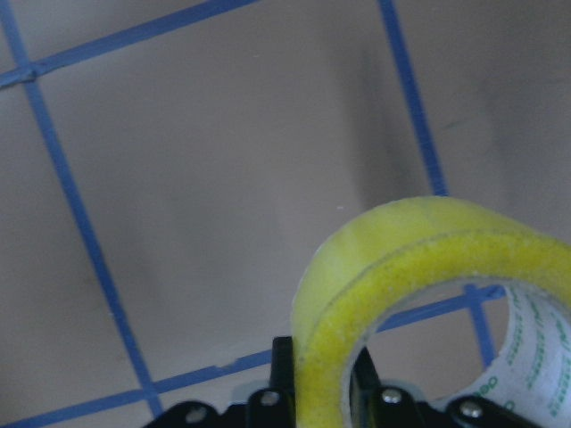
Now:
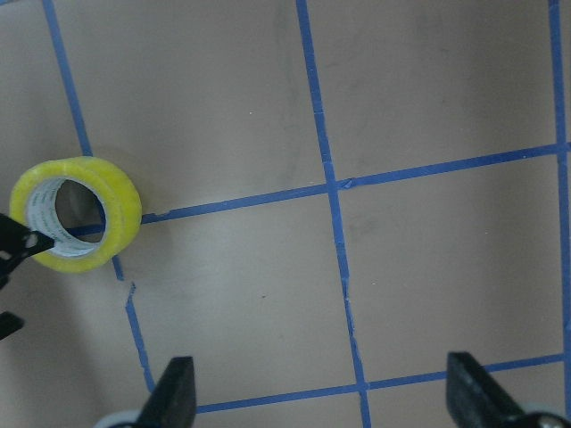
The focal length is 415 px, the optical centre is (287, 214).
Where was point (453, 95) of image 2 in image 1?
out of view
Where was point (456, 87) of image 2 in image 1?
out of view
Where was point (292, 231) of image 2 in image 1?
[445, 359]
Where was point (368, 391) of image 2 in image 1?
out of view
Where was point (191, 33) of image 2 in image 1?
[269, 97]
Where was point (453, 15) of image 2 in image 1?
out of view
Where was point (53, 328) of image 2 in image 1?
out of view
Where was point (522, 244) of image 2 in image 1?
out of view
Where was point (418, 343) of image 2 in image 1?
out of view
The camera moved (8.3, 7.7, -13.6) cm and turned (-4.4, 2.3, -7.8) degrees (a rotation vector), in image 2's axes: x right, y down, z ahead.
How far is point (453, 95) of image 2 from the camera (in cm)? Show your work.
In image 1: out of view, so can't triangulate
Estimated depth ≈ 41.2 cm
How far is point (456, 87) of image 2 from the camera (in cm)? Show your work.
In image 1: out of view, so can't triangulate
Estimated depth ≈ 41.0 cm
